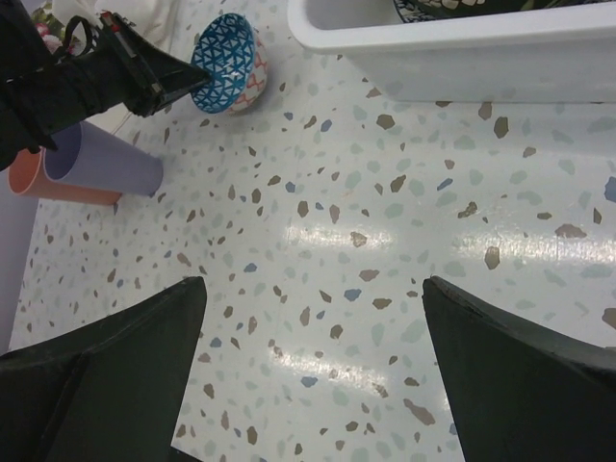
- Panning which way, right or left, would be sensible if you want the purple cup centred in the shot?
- Left
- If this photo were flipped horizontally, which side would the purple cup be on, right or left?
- Right
